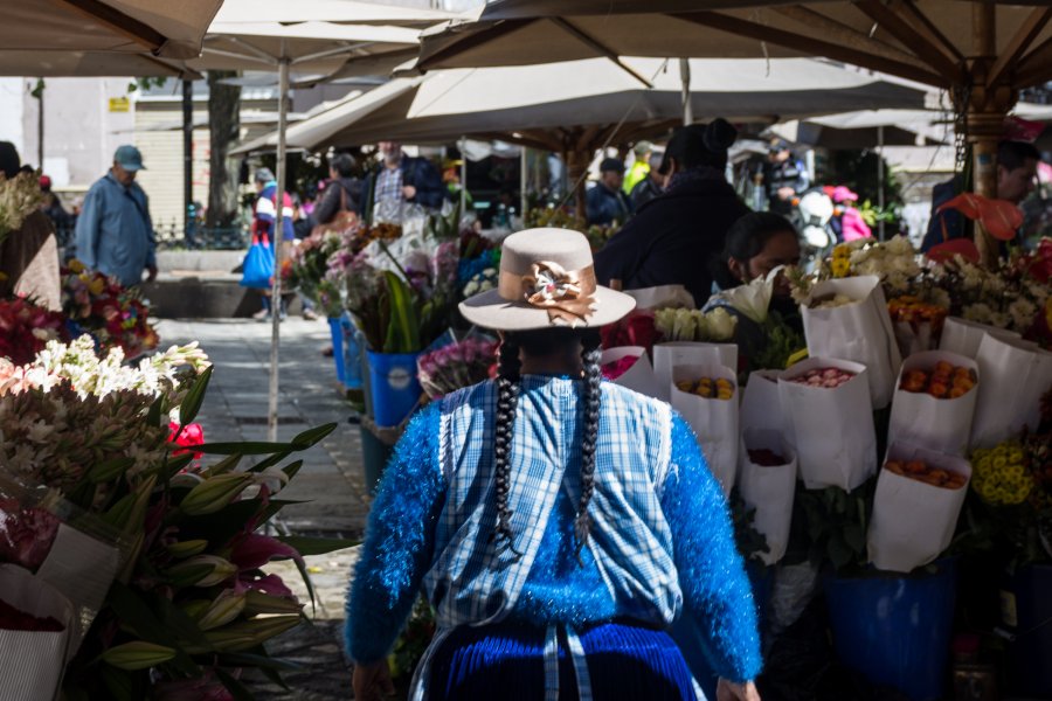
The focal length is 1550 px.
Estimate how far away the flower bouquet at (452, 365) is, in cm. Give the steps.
Edges: (417, 376), (497, 345)
Actual size ≈ 35.0 cm
Size in the image = sqrt((497 - 417)^2 + (376 - 345)^2) = 86 px
Depth = focal length * actual size / size in the image = 1550 * 35.0 / 86 = 630.8 cm
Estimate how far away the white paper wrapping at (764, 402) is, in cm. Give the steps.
Edges: (761, 369), (761, 430)
Actual size ≈ 19.0 cm
Size in the image = 430 - 369 = 61 px
Depth = focal length * actual size / size in the image = 1550 * 19.0 / 61 = 482.8 cm
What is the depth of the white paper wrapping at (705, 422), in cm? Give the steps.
Edges: (722, 366), (725, 496)
Actual size ≈ 38.9 cm
Size in the image = sqrt((725 - 722)^2 + (496 - 366)^2) = 130 px
Depth = focal length * actual size / size in the image = 1550 * 38.9 / 130 = 463.8 cm
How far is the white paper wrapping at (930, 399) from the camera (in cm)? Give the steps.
Edges: (942, 351), (927, 449)
Actual size ≈ 30.5 cm
Size in the image = sqrt((942 - 927)^2 + (449 - 351)^2) = 99 px
Depth = focal length * actual size / size in the image = 1550 * 30.5 / 99 = 477.5 cm
